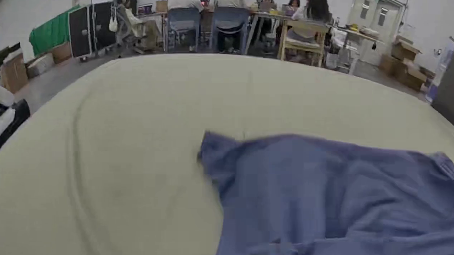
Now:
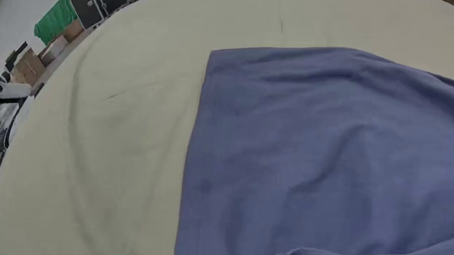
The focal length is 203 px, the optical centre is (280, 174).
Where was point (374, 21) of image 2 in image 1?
[311, 127]
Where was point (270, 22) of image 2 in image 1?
[233, 129]
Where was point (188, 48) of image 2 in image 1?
[173, 142]
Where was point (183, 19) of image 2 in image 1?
[169, 105]
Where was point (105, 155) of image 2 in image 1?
[112, 214]
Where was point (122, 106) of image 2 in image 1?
[123, 178]
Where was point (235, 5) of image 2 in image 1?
[210, 101]
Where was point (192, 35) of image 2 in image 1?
[176, 128]
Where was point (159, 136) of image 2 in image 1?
[155, 211]
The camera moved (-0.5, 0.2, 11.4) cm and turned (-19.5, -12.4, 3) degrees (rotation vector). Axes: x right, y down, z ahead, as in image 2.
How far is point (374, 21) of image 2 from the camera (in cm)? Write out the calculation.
Match in image 1: (311, 127)
Lens distortion: too large to triangulate
Depth by eye ≈ 25.1 cm
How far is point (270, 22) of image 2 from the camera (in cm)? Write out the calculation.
Match in image 1: (233, 129)
Lens distortion: too large to triangulate
Depth by eye ≈ 24.0 cm
